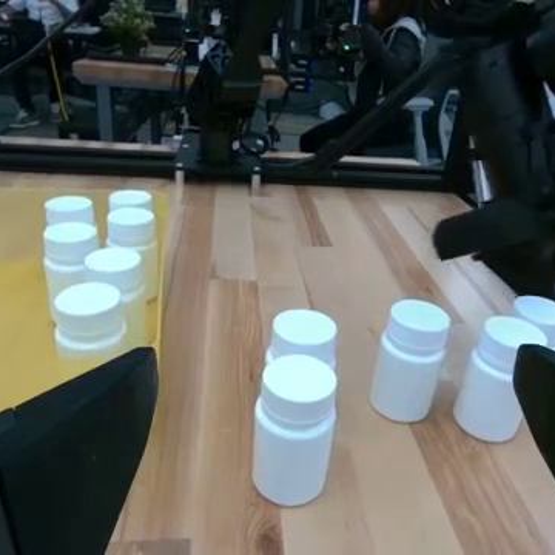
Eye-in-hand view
Query: Looking at the picture, what's the actual width of the bottle at (295,406) in cm? No need to be exact. Return JSON.
Result: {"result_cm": 4}
Query: What distance is the bottle at (295,406) from the camera at in cm? No need to be exact. Return JSON.
Result: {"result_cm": 22}
Query: Whats the length of the bottle at (295,406)
Give it in cm. No need to be exact. Return JSON.
Result: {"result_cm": 8}
